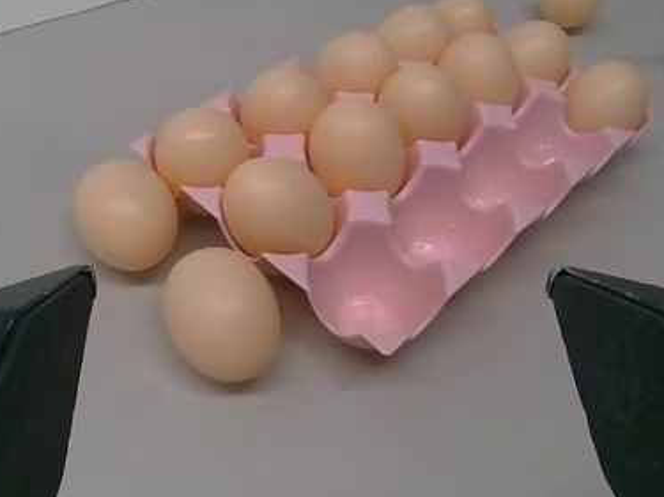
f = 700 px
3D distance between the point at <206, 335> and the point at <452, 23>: 9.4 inches.
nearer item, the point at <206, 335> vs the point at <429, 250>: The point at <206, 335>.
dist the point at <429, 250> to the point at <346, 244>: 1.5 inches.
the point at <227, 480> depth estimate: 8.3 inches.
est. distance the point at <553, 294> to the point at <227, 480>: 5.3 inches.
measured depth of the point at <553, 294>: 4.4 inches.
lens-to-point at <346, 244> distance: 10.3 inches.
